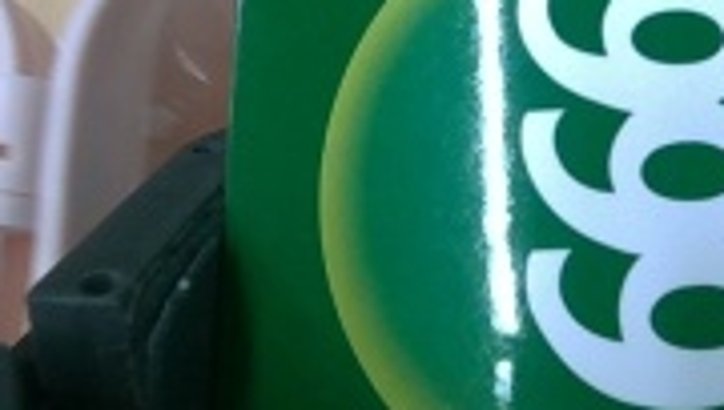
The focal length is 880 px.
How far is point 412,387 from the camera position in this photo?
7.5 cm

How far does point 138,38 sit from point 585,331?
0.281ft

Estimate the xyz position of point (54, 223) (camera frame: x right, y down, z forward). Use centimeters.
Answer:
(-4.0, 0.2, 12.6)

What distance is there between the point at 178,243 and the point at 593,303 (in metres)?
0.035

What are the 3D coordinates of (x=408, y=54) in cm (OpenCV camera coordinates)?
(0.4, -1.3, 7.6)

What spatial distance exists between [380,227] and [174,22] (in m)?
0.072

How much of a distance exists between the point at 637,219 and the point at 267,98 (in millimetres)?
34

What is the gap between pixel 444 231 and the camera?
74 mm

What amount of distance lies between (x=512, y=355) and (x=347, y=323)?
0.014 metres

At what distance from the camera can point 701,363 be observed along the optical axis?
69 millimetres

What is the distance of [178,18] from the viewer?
5.31 inches

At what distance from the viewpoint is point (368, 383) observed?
0.076 m

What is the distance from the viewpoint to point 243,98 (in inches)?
3.21

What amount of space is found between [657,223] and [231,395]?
4.0cm

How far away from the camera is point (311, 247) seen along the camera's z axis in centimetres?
7.8

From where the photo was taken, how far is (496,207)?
73 mm

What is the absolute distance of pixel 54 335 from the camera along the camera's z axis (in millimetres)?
71

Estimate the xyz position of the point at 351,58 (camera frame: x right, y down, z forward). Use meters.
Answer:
(-0.001, -0.013, 0.077)
